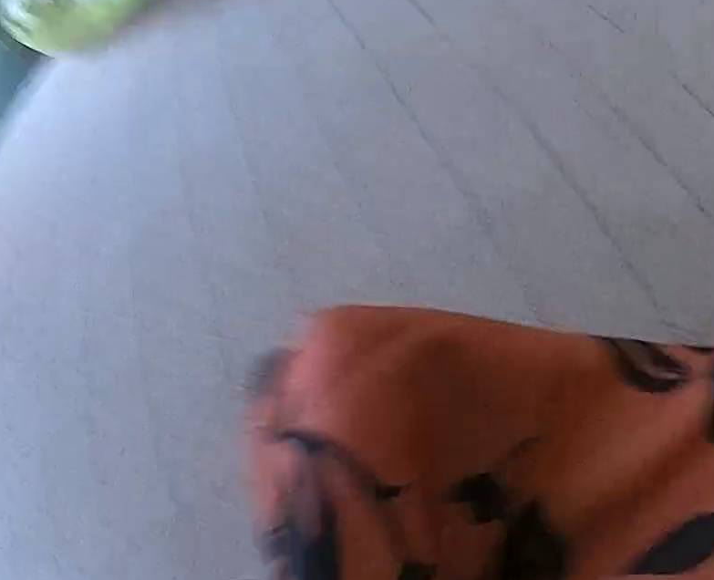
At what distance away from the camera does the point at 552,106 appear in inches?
9.06

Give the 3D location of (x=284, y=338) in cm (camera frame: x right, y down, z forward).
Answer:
(-2.9, 2.0, 22.9)

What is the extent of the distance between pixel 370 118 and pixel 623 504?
0.216 m

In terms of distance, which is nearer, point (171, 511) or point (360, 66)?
point (171, 511)

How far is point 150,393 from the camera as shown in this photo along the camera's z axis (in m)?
0.246

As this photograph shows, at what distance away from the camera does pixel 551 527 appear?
4.16 inches

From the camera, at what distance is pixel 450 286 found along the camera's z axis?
20.9 centimetres

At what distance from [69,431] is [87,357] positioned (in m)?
0.042

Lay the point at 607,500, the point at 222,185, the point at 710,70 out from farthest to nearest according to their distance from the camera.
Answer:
the point at 222,185
the point at 710,70
the point at 607,500

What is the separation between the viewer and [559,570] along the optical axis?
4.09 inches

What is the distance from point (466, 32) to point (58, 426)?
0.299m

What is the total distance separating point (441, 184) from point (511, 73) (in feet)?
0.239

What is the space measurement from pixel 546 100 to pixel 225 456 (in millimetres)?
206

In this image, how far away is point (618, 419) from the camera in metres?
0.111

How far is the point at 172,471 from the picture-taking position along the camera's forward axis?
22.1 cm

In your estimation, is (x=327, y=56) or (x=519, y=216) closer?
(x=519, y=216)

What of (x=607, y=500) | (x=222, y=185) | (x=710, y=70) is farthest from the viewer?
(x=222, y=185)

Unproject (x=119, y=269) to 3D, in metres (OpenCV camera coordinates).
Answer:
(-0.133, -0.017, 0.298)

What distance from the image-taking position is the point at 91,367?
27.3cm

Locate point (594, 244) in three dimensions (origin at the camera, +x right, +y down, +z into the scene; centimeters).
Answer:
(8.6, -2.0, 19.3)

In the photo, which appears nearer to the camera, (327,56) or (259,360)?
(259,360)

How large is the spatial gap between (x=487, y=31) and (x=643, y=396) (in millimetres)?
225

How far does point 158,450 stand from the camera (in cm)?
22.9
